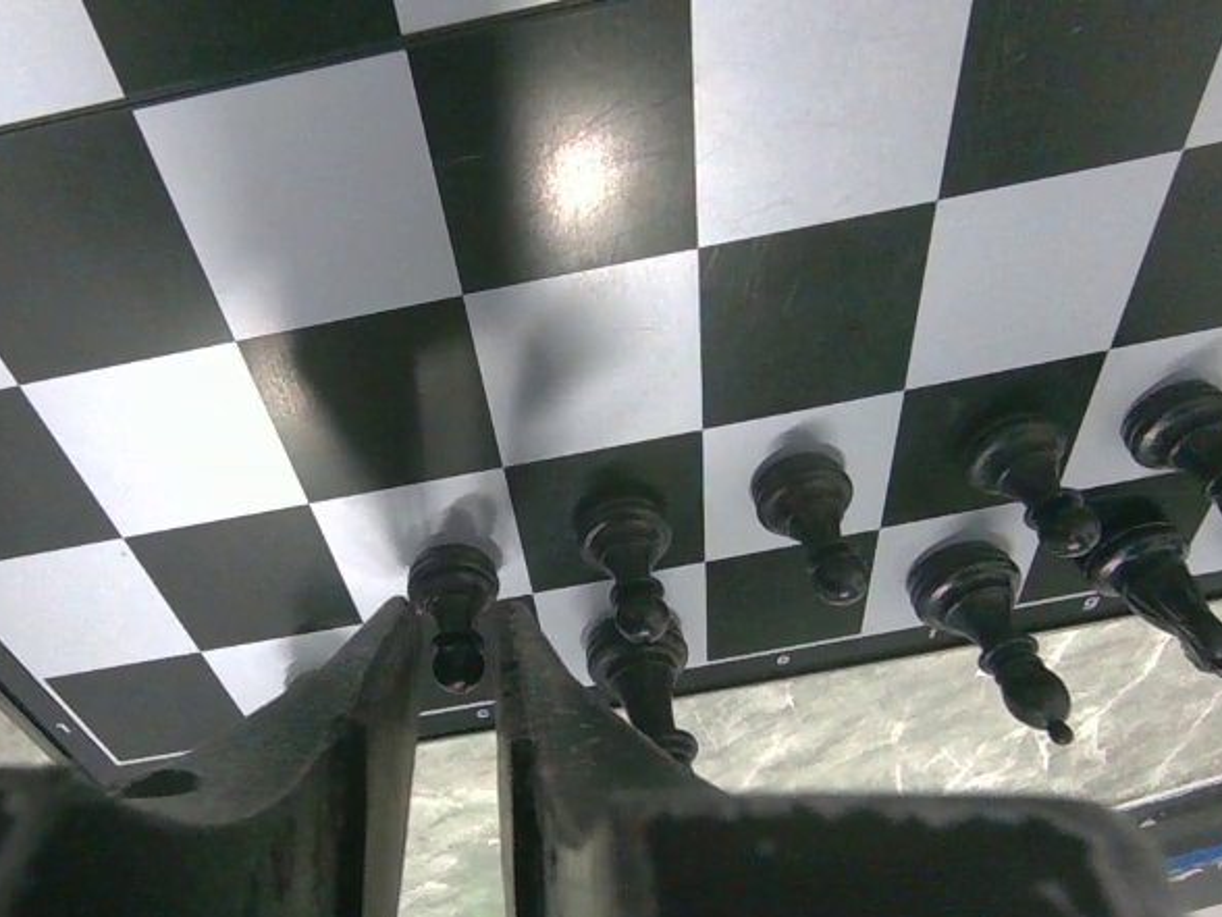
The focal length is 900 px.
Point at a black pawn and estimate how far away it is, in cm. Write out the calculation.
Location: (799, 489)
Endpoints: (794, 455), (822, 598)
Apparent span = √((822 - 794)² + (598 - 455)²) = 146 px
True span ≈ 2.4 cm
Distance from the camera = focal length · true span / apparent span = 900 · 2.4 / 146 = 14.8 cm
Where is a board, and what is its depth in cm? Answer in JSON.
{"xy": [188, 302], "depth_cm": 11.7}
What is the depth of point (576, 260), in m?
0.117
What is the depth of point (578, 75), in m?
0.101
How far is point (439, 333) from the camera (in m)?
0.123
